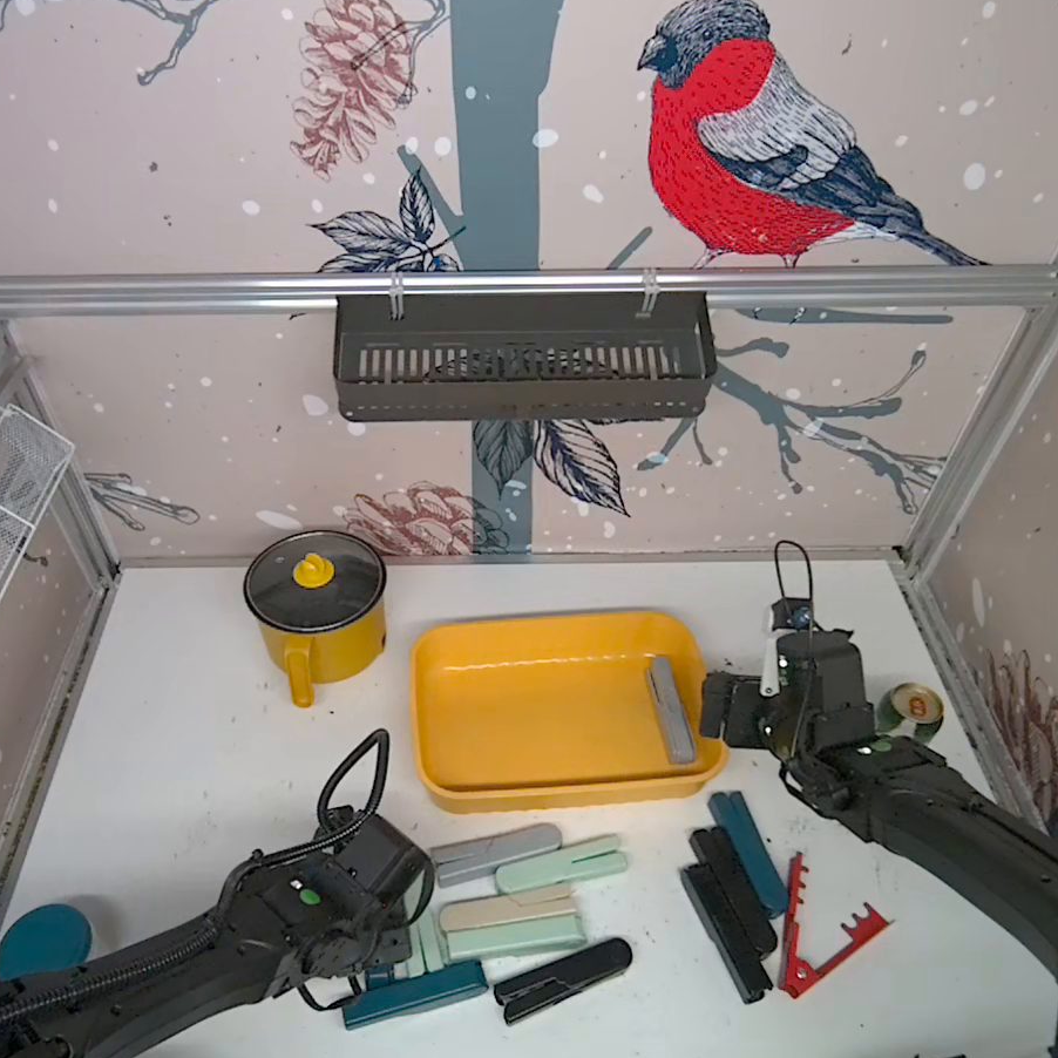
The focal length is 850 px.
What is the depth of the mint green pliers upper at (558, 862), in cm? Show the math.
Opposite edges: (492, 876), (625, 848)
Actual span ~ 14.8 cm
Span in pixels = sqrt((625 - 492)**2 + (876 - 848)**2) = 136 px
Depth = focal length * actual span / span in pixels = 850 * 14.8 / 136 = 92.5 cm
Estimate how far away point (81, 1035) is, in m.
0.452
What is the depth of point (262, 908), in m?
0.595
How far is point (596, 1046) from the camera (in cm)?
82.5
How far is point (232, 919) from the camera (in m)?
0.585
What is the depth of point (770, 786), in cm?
99.3
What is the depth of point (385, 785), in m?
0.712
